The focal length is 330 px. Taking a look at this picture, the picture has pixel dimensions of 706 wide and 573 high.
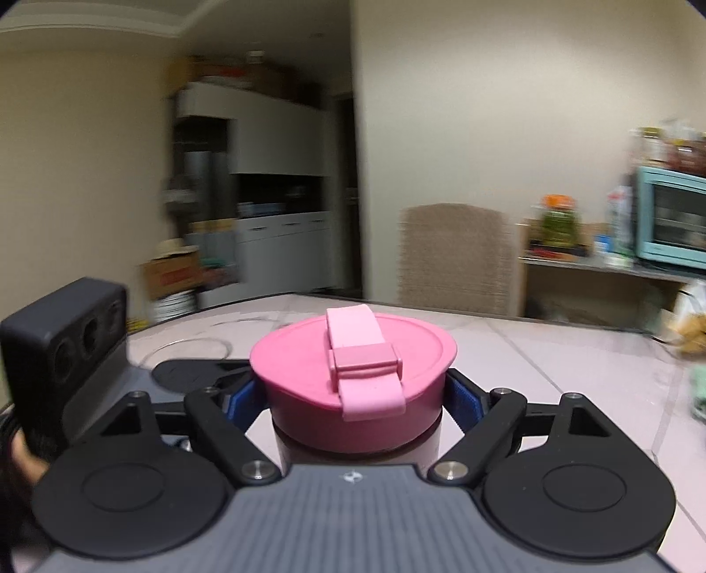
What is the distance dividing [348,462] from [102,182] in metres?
2.35

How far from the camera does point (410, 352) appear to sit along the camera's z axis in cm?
13.1

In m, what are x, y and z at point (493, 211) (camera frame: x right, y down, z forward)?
(0.500, -0.305, 1.072)

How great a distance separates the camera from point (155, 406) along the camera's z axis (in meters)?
0.09

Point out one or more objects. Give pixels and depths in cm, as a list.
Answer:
- pink cap (353, 374): 10.7 cm

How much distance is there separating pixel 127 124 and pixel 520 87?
2.35 metres

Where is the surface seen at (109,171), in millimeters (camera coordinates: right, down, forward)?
(-1623, -837, 1610)

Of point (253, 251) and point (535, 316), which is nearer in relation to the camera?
point (535, 316)

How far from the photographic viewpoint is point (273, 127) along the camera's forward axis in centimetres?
243.5

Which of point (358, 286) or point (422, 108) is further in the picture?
point (358, 286)

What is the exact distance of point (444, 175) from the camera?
48.83 inches

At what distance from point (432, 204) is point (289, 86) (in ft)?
7.06

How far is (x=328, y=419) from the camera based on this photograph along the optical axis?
10.3 cm

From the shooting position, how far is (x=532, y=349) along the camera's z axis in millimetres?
420

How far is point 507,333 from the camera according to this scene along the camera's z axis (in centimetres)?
48.4

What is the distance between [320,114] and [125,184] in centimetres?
197.8

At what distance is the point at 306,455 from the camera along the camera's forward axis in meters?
0.11

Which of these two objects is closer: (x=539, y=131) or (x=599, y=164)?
(x=599, y=164)
